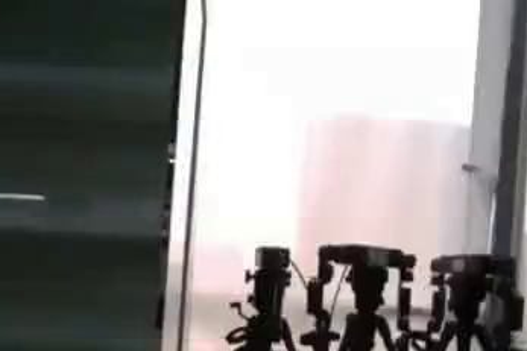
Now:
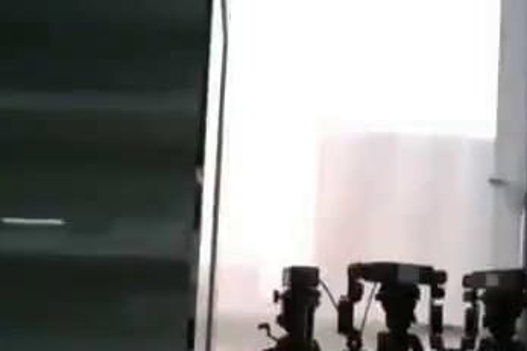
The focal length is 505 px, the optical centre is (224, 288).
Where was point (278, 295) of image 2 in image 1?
[250, 275]
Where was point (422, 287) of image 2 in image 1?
[391, 271]
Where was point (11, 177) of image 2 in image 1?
out of view
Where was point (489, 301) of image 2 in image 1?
[455, 285]
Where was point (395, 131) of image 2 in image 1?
[372, 116]
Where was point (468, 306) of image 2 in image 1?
[436, 289]
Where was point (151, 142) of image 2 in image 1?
[128, 119]
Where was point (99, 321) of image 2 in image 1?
[74, 297]
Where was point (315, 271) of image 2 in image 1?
[285, 252]
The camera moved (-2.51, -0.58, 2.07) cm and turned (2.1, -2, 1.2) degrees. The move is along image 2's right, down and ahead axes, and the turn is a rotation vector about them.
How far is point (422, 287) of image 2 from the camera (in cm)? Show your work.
Same point in image 1: (391, 271)
Lens distortion: small
Corrected for the turn = (391, 271) rotated by (-2.1, 2, -1.2) degrees = (410, 286)
Disparity in x = 410 - 422 = -12 px
Pixels from centre = 410 - 224 = 186 px
Depth = (focal length * move right - pixels from centre * move ahead) / disparity = (505 * (-2.51) - 186 * 2.07) / (-12) = (-1267.55 - 385.02) / (-12) = -1652.57 / (-12) = 137.7 cm
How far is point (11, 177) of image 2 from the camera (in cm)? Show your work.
Same point in image 1: out of view, so can't triangulate
Estimated depth ~ 152.3 cm
